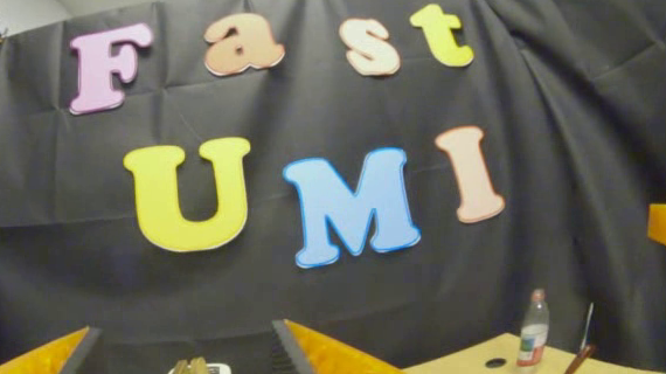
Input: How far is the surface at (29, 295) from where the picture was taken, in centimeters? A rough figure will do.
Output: 81 cm.
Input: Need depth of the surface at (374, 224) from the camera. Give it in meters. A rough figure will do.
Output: 1.10 m.
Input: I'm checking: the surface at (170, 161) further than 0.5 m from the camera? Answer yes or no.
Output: Yes.
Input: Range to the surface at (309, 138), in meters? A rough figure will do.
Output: 1.11 m.
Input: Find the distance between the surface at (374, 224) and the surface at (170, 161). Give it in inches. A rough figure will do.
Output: 25 in.
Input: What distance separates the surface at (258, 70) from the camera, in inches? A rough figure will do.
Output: 45 in.
